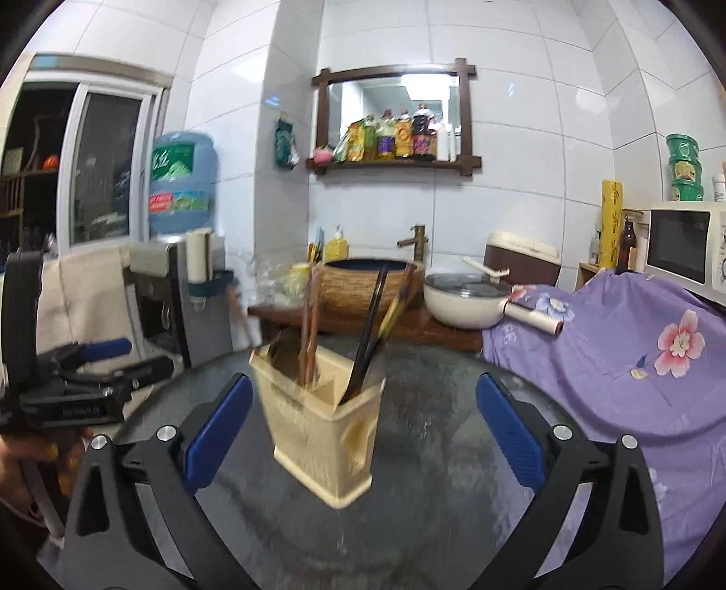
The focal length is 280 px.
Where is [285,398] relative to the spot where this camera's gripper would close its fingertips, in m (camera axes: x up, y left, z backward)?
(-0.066, 0.077, -0.122)

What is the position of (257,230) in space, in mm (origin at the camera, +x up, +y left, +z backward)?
(234, 391, -973)

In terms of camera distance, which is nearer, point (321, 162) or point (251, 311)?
point (251, 311)

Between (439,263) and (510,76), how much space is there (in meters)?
0.983

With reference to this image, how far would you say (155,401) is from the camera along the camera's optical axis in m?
0.389

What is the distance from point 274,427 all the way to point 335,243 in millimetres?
995

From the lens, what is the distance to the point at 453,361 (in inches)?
24.25

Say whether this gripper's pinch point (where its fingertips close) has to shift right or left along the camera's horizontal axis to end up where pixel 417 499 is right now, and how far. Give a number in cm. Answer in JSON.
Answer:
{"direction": "right", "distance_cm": 6.4}

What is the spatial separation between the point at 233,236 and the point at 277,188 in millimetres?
264

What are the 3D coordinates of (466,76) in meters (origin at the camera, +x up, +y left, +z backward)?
(0.951, -0.452, -0.886)

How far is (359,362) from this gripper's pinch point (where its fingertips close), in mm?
111

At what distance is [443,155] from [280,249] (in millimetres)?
775

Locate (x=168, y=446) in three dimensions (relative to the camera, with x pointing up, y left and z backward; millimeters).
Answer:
(-47, 60, -60)

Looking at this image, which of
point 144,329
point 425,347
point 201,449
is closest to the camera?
point 201,449

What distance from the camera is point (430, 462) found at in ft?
1.056

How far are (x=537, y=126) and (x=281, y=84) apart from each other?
111.9 centimetres

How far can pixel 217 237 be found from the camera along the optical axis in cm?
97.1

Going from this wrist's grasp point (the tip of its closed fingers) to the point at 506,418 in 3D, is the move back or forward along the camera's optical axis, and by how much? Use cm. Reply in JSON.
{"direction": "back", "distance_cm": 4.3}

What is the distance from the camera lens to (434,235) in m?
1.154

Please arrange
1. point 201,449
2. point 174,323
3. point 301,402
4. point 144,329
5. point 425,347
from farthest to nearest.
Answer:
point 144,329 → point 174,323 → point 425,347 → point 301,402 → point 201,449

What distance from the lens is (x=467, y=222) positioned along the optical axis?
1.094 metres

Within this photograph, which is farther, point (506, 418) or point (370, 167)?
point (370, 167)

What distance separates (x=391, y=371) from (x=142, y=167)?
50.29 inches

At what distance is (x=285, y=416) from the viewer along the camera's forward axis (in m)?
0.265

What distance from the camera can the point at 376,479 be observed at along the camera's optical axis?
11.69 inches

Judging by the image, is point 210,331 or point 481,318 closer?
point 481,318

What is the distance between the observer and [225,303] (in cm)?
105.3
